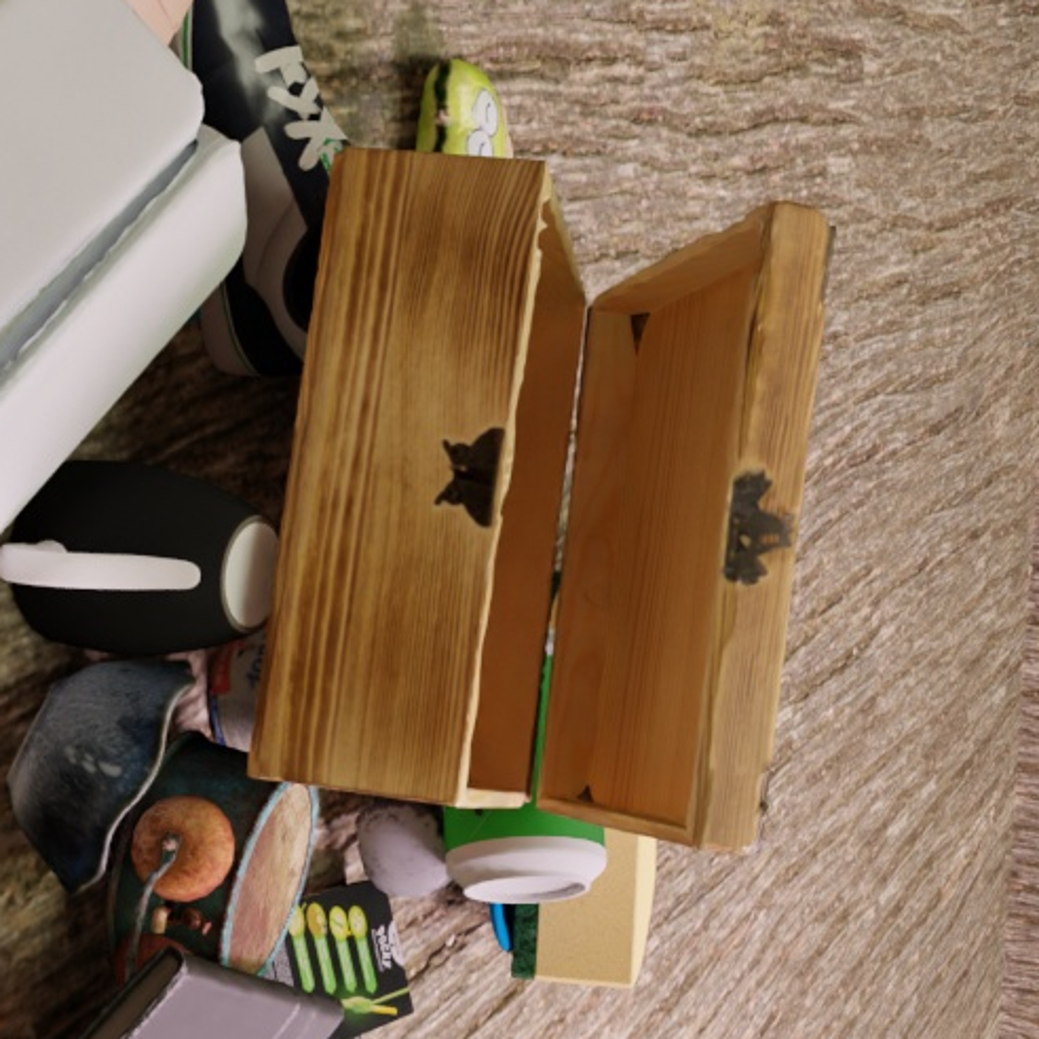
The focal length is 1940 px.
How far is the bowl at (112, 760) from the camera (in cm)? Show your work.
Edges: (184, 661), (62, 884)
Actual size ≈ 11.0 cm
Size in the image = √((184 − 62)² + (884 − 661)²) = 254 px
Distance = focal length × actual size ÷ size in the image = 1940 × 11.0 ÷ 254 = 84.0 cm
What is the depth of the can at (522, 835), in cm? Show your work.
Edges: (544, 661), (544, 903)
Actual size ≈ 13.3 cm
Size in the image = 903 − 661 = 242 px
Distance = focal length × actual size ÷ size in the image = 1940 × 13.3 ÷ 242 = 106.6 cm
